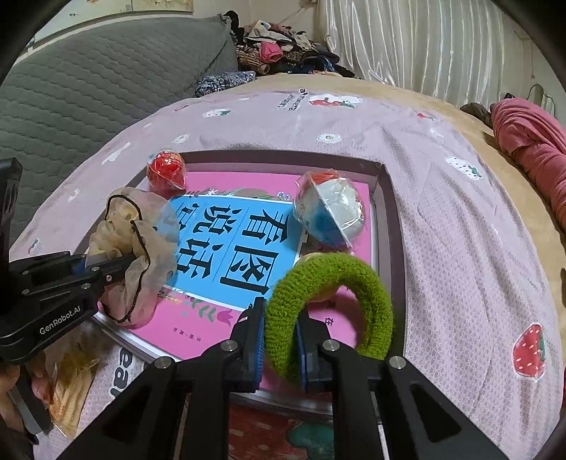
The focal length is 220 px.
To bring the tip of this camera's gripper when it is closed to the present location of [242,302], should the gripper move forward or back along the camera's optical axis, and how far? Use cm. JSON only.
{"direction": "forward", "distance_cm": 2.0}

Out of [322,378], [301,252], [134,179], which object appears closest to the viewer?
[322,378]

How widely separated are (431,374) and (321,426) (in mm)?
77

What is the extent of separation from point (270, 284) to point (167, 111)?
0.71m

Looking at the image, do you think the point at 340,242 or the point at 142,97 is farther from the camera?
the point at 142,97

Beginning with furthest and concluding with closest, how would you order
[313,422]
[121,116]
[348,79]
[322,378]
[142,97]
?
[348,79], [142,97], [121,116], [313,422], [322,378]

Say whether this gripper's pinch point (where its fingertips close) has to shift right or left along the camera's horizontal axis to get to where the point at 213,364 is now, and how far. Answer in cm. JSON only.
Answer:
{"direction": "left", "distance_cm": 2.4}

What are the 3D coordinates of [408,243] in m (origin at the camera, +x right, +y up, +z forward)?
(0.111, 0.003, 0.167)

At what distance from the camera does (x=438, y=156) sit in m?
0.26

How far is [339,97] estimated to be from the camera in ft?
1.61

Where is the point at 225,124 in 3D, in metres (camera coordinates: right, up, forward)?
(-0.107, 0.235, 0.360)

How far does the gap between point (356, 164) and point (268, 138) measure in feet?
0.49

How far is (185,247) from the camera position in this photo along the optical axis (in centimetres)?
18.5

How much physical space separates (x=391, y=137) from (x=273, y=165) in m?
0.21

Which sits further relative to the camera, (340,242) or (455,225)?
(455,225)

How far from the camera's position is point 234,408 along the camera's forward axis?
10.3 centimetres

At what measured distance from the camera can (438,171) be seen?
233 mm

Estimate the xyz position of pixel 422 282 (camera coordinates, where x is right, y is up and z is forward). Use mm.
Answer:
(110, -27, 143)

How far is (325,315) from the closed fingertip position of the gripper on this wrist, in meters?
0.03

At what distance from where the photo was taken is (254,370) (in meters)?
0.07

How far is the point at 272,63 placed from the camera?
1.12m

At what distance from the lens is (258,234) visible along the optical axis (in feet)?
0.62

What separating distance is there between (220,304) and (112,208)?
123 millimetres

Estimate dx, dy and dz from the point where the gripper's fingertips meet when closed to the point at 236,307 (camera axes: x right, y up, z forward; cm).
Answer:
(-3.3, -0.6, 1.8)

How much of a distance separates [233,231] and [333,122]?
0.28 meters

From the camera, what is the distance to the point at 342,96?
1.656ft

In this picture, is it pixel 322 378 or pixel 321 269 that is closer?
pixel 322 378
